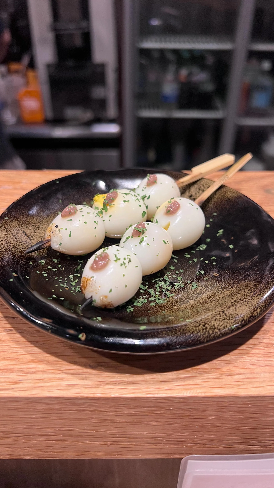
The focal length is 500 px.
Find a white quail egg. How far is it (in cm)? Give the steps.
Pixel: (111, 276)
Edges: (88, 298), (133, 253)
Apparent size = √((133 - 88)² + (298 - 253)²) = 64 px
True size ≈ 2.8 cm
Depth = focal length × true size / apparent size = 500 × 2.8 / 64 = 21.9 cm
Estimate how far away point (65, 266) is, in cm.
23.5
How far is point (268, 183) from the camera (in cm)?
29.3
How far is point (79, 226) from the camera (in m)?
0.237
